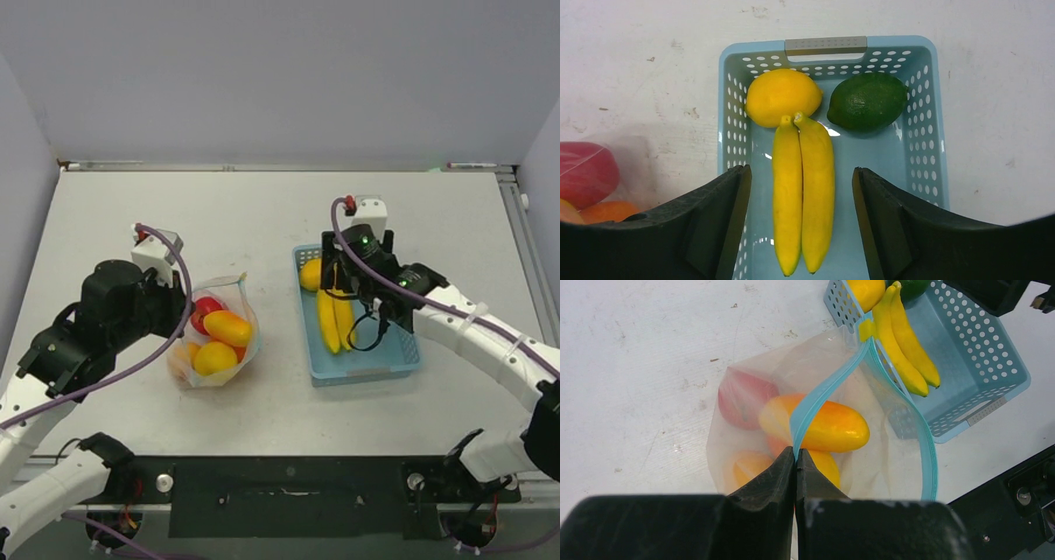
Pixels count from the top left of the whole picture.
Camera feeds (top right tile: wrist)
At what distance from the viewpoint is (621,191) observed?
1.067 feet

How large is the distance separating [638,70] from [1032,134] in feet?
1.682

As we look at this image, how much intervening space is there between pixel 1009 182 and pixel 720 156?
33.5 cm

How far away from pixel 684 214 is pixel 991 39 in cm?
39.8

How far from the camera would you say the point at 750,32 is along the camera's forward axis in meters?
0.335

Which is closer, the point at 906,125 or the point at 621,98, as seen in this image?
the point at 906,125

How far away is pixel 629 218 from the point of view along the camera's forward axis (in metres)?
0.071

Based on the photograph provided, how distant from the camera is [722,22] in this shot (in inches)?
13.31

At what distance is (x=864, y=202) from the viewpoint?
0.405ft

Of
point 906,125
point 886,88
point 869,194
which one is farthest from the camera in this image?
point 906,125

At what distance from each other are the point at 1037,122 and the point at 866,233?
12.88 inches

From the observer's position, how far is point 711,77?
332mm

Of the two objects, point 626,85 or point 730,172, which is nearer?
point 730,172

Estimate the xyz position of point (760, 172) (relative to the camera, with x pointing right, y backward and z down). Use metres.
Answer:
(-0.056, -0.317, 0.042)

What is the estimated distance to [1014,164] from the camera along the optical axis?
1.001 ft

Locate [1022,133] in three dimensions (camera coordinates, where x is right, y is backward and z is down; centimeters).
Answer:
(26.8, -30.8, -0.8)

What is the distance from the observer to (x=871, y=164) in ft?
1.021
